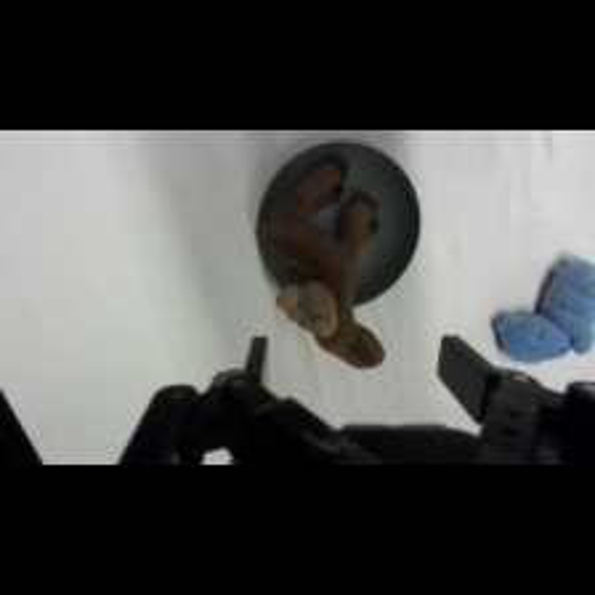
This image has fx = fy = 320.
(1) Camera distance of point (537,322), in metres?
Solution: Approx. 0.402 metres.
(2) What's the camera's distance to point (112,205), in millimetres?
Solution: Approx. 378 millimetres.
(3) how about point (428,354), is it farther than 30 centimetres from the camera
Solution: Yes.
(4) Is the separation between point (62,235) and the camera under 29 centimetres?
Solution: No.
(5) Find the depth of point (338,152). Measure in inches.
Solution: Approx. 13.1 inches.
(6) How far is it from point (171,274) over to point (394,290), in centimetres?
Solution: Approx. 28.6 centimetres.
